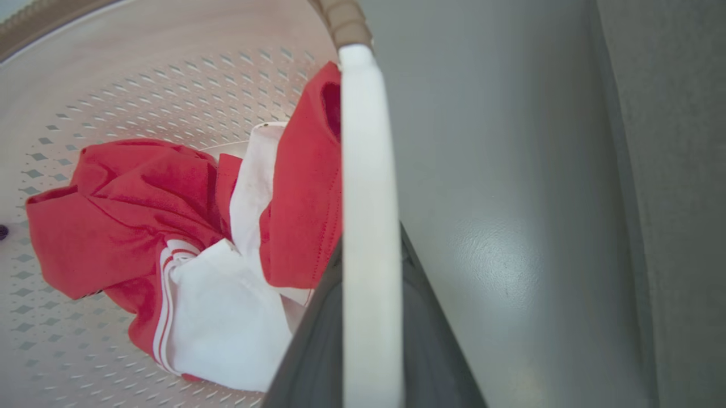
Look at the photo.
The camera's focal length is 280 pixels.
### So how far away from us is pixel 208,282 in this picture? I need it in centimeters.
16.0 cm

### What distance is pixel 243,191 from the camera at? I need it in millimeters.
174 mm

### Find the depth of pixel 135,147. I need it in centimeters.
18.3 cm

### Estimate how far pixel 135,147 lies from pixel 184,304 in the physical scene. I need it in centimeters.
11.0 cm

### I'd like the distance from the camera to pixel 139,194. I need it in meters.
0.173 m

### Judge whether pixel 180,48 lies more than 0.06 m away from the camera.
yes

